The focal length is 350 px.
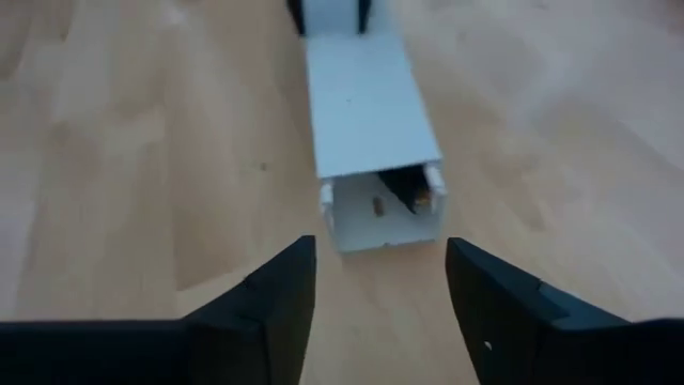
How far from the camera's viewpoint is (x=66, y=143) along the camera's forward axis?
0.263m

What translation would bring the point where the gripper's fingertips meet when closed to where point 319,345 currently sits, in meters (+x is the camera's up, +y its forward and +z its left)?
(-0.051, 0.049, 0.023)

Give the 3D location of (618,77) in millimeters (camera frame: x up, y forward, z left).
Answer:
(76, 225, -179)

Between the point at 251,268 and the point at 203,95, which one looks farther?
the point at 203,95

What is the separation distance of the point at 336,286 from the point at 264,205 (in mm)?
67

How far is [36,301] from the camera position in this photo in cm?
19.1

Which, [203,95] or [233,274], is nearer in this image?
[233,274]

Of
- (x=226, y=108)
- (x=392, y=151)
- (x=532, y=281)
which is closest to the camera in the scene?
(x=532, y=281)

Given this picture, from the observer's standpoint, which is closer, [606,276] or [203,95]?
[606,276]

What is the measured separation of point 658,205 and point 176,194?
270 mm

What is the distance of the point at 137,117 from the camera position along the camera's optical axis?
10.56 inches

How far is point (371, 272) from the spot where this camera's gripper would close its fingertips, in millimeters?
69

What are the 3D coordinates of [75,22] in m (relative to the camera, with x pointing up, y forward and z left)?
(0.186, 0.373, 0.295)

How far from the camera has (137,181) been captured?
23.1 cm

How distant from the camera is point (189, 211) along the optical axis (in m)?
0.211

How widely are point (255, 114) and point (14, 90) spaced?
0.815ft

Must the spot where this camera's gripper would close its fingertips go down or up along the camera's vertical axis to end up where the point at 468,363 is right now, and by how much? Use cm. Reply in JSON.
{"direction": "down", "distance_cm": 5.3}

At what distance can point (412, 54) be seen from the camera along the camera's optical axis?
26.6cm

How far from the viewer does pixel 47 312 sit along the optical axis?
0.610 ft

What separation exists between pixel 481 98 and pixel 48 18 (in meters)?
0.473

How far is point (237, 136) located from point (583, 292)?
219 millimetres

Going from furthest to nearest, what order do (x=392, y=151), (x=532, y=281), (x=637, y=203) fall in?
(x=637, y=203) > (x=392, y=151) > (x=532, y=281)

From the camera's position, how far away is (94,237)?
210mm

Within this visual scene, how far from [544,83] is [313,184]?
168mm

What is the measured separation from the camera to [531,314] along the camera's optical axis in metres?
0.061

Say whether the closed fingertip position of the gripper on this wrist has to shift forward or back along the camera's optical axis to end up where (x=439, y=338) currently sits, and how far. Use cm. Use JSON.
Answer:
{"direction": "forward", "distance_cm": 4.4}

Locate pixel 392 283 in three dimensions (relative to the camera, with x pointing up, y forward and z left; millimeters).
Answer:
(-44, 170, -23)
